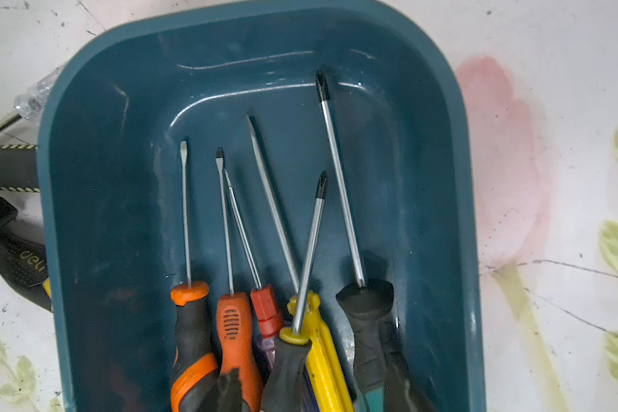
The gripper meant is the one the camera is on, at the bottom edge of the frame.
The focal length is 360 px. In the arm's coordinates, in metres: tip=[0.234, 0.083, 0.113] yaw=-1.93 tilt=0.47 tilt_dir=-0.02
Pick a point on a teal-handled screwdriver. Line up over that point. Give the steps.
Teal-handled screwdriver: pixel (365, 297)
Spot straight below the gripper: (339, 296)
Offset right in the image ≈ 0.013 m
Offset up in the image ≈ 0.000 m
Image right, in the arm's axes = (cos(yaw), sin(yaw)) = (cos(-1.93), sin(-1.93)) = (-0.352, -0.936)
Image up, in the arm's axes = (-sin(yaw), cos(yaw)) = (0.936, -0.352)
Move = offset right · image right + offset up · image up = 0.013 · (-0.352, -0.936) + 0.000 · (0.936, -0.352) = (-0.005, -0.012) m
Goal = tip + move = (0.234, 0.083) + (-0.005, -0.012) = (0.229, 0.071) m
Length of the move = √((-0.005)² + (-0.012)²) = 0.013 m
Lined up already (within 0.02 m)? 0.013 < 0.02, so yes
